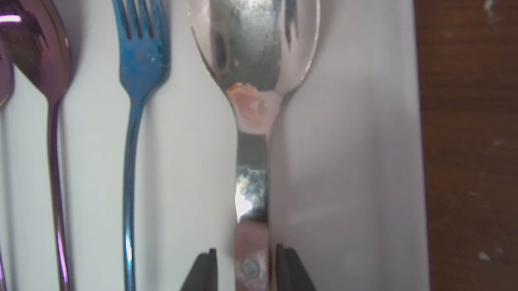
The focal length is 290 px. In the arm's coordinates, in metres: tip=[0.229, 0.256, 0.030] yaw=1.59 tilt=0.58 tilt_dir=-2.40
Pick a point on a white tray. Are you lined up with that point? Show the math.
White tray: at (348, 212)
Spot straight below the gripper: (236, 267)
Offset right in the picture ≈ 0.033 m
Offset up in the picture ≈ 0.019 m
Picture right, in the arm's axes = (cos(yaw), sin(yaw)) = (cos(1.59), sin(1.59)) = (-0.019, 1.000)
Picture up, in the arm's axes = (-sin(yaw), cos(yaw)) = (-1.000, -0.019)
Move = offset right × picture right + offset up × picture up = 0.033 × (-0.019, 1.000) + 0.019 × (-1.000, -0.019) = (-0.020, 0.033) m
New position = tip + move = (0.229, 0.256) + (-0.020, 0.033) = (0.209, 0.289) m
Distance to move = √((-0.020)² + 0.033²) = 0.039 m
Lined up (within 0.02 m)? 0.039 ≥ 0.02, so no
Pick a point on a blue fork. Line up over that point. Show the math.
Blue fork: at (140, 19)
Spot straight below the gripper: (236, 267)
Offset right in the picture ≈ -0.042 m
Offset up in the picture ≈ 0.081 m
Picture right, in the arm's axes = (cos(yaw), sin(yaw)) = (cos(1.59), sin(1.59)) = (-0.019, 1.000)
Picture up, in the arm's axes = (-sin(yaw), cos(yaw)) = (-1.000, -0.019)
Move = offset right × picture right + offset up × picture up = -0.042 × (-0.019, 1.000) + 0.081 × (-1.000, -0.019) = (-0.080, -0.044) m
New position = tip + move = (0.229, 0.256) + (-0.080, -0.044) = (0.149, 0.212) m
Distance to move = √((-0.080)² + (-0.044)²) = 0.091 m
Already lined up (within 0.02 m)? 0.091 ≥ 0.02, so no
